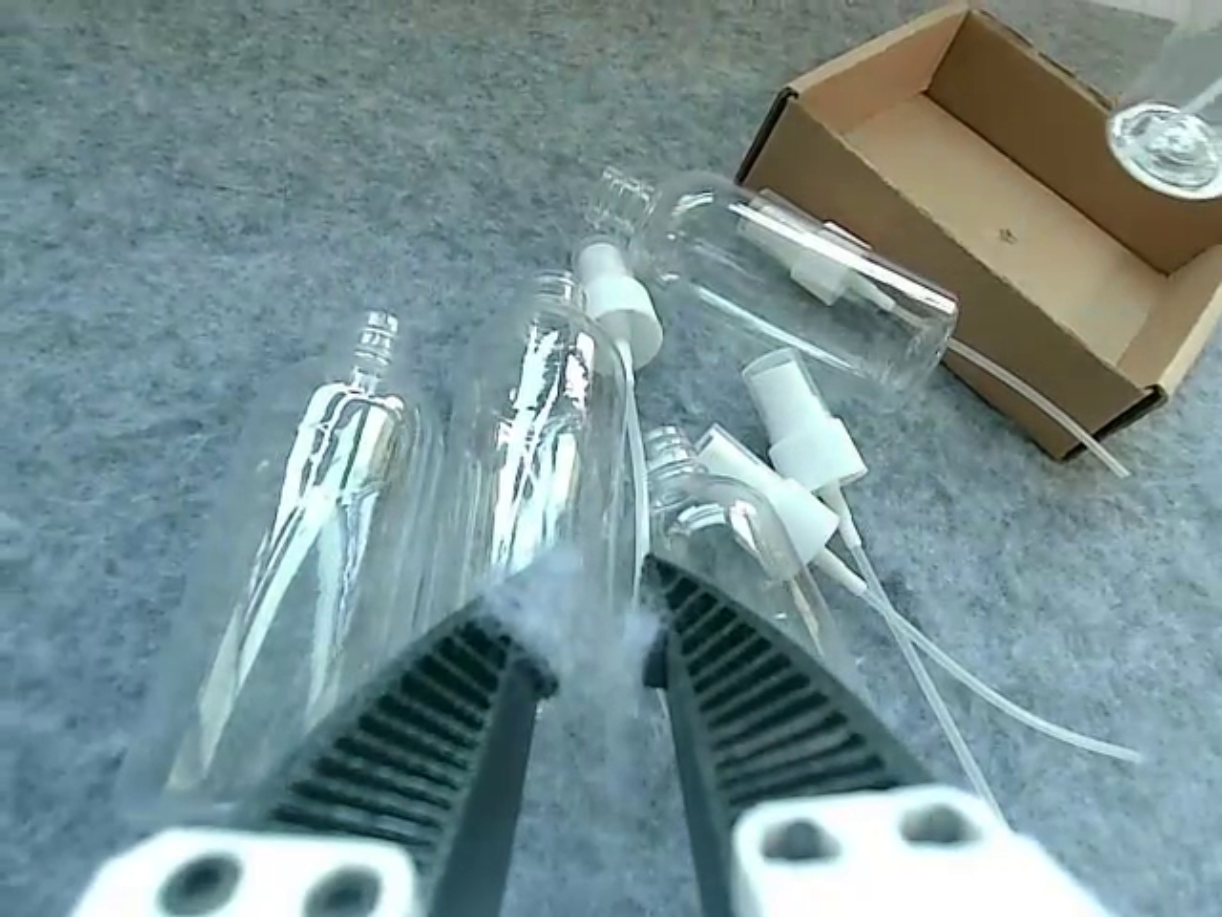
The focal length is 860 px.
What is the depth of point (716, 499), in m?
0.199
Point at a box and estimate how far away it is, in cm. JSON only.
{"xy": [898, 146], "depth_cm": 36.6}
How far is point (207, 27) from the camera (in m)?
0.279
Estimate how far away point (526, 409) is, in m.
0.192
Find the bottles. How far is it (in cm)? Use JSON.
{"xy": [539, 428], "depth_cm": 18.9}
